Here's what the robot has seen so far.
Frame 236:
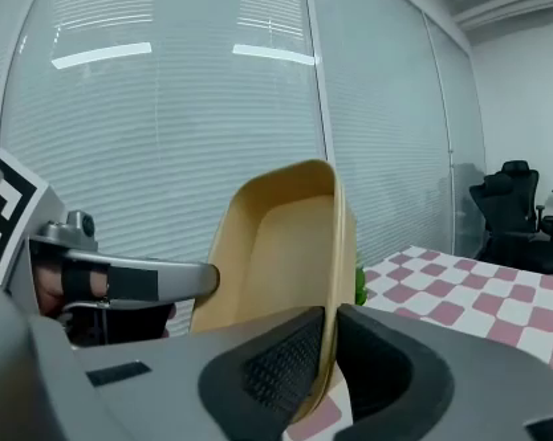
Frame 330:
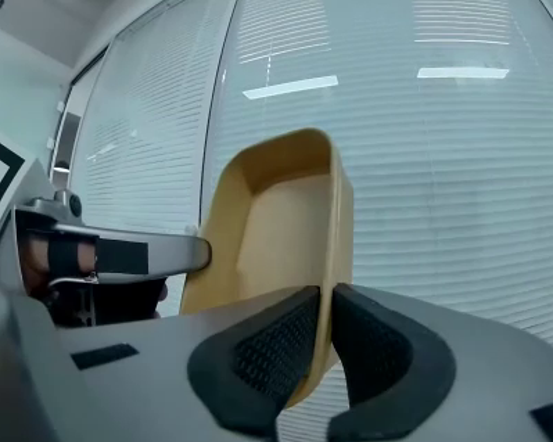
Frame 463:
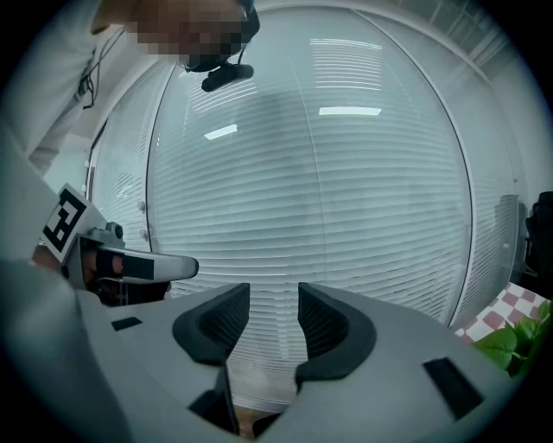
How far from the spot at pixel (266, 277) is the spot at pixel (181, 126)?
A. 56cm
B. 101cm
A
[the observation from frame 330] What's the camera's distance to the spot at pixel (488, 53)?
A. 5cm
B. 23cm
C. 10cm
B
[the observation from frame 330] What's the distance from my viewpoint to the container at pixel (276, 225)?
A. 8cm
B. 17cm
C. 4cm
B
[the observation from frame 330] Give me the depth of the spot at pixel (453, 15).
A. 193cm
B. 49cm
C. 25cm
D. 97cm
C
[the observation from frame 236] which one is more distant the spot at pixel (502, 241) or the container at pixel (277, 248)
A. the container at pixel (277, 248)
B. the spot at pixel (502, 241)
B
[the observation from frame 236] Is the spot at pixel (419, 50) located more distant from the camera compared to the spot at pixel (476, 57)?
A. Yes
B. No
B
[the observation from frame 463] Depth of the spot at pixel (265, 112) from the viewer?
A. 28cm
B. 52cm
A
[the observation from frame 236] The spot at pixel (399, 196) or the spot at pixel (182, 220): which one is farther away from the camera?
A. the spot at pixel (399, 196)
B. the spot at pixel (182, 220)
A
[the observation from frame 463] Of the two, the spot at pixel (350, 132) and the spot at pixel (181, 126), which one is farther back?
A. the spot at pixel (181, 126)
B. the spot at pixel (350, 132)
A
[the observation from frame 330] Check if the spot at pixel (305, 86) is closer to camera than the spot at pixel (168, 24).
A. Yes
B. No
A
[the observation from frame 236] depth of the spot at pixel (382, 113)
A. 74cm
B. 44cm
A
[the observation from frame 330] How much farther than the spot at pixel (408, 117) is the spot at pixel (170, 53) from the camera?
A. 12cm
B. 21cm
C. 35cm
C
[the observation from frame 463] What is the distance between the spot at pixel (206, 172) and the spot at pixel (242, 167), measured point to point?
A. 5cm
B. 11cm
B
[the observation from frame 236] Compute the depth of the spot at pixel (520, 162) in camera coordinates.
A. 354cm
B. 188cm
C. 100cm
C
